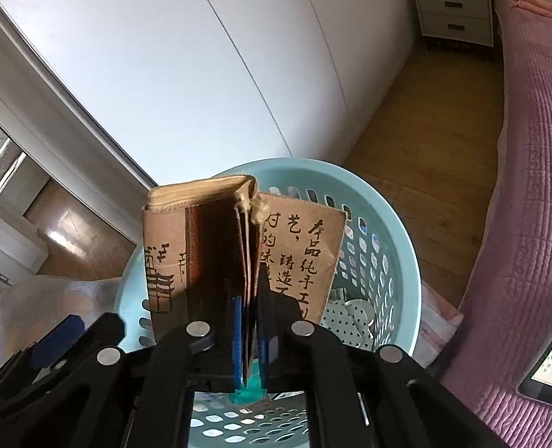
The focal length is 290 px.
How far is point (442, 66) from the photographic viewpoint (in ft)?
4.006

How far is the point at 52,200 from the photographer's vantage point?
2452 mm

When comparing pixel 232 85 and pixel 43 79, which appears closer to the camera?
pixel 43 79

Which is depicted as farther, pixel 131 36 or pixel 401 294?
pixel 131 36

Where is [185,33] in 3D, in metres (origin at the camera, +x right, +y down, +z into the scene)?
(-0.176, -0.386, 0.464)

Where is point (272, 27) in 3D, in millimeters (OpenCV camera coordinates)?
(3, -519, 627)

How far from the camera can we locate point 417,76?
124.8 centimetres

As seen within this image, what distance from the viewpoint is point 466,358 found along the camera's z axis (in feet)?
0.896

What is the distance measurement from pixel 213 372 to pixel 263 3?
785mm

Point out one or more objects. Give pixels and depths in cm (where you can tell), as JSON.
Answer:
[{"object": "basket", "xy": [397, 274], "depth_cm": 17.5}, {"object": "grey nightstand", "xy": [455, 13], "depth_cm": 102.9}, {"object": "pink quilt", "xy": [550, 163]}]

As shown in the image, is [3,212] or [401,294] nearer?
[401,294]

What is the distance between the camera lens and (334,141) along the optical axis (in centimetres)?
104.0

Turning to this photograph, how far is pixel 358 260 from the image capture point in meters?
0.285

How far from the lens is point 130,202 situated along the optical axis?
110.2 centimetres

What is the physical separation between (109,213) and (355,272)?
1074 millimetres

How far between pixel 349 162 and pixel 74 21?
105.8 centimetres

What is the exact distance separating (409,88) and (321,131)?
700 mm

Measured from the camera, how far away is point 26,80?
0.586m
